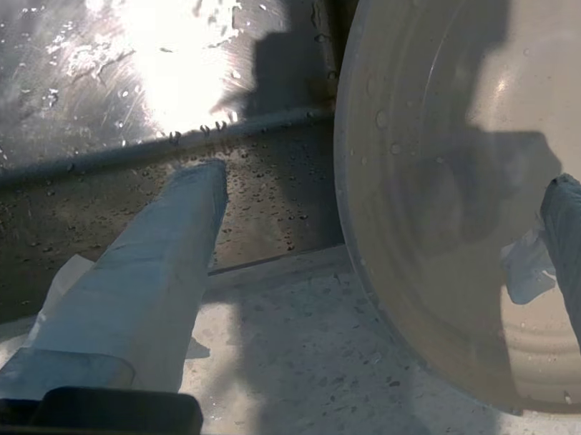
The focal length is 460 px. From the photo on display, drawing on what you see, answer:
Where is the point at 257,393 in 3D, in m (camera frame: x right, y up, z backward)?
(-0.012, -0.066, -0.177)

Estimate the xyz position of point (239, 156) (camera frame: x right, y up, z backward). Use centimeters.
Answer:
(-3.8, 4.6, -35.2)

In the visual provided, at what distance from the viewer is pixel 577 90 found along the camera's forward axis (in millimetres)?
146

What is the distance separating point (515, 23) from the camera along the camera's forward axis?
134 millimetres

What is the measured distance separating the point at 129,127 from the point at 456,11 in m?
0.278

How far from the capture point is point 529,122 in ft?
0.488

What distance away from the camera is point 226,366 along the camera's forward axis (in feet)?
0.572

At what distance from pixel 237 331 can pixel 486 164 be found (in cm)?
10.6

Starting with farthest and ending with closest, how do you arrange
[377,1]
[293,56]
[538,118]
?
1. [293,56]
2. [538,118]
3. [377,1]

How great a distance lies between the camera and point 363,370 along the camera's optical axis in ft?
0.582

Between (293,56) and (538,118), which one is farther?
(293,56)

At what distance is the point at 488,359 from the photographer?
0.530 ft

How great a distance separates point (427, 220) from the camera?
0.150 m

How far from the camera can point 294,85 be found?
0.346m

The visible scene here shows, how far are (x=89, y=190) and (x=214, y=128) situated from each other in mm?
102

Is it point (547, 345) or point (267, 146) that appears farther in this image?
point (267, 146)

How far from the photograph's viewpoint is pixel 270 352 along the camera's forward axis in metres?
0.174

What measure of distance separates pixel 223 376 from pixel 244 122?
0.220 meters

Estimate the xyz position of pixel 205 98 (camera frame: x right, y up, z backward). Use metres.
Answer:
(-0.062, 0.088, -0.347)

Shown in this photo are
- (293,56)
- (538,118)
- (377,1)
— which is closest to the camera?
(377,1)

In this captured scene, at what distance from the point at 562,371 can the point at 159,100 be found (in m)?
0.303

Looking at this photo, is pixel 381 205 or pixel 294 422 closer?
pixel 381 205

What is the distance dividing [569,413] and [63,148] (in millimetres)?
349
